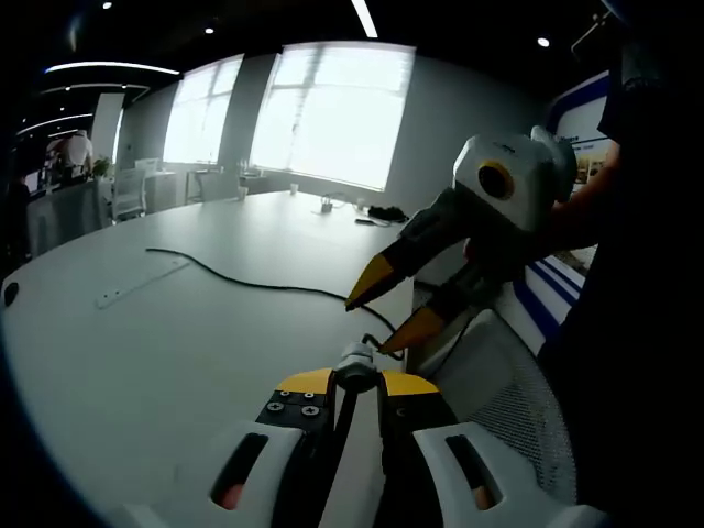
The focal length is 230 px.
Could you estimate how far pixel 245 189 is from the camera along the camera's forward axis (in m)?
1.394

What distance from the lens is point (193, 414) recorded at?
19.3 cm

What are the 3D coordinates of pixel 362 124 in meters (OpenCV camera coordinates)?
(0.074, -1.602, 2.284)

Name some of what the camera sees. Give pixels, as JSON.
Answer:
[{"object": "blue wall board", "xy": [580, 100]}]

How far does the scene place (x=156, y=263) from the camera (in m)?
0.461

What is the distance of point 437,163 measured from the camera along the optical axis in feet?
7.024

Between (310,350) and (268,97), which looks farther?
(268,97)

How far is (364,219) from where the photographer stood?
148.5cm

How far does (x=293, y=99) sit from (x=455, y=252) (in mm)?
2802

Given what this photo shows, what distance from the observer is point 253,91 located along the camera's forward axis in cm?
244.1

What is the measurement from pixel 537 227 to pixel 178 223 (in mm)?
1073

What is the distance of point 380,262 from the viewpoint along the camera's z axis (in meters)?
0.178

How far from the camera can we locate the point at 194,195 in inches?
112.57

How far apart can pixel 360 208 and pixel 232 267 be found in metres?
1.417

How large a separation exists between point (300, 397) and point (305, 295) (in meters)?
0.449

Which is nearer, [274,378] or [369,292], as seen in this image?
[369,292]

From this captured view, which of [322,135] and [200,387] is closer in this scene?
[200,387]

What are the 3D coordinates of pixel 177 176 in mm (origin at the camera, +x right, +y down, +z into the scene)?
(-2915, -1475, 2770)
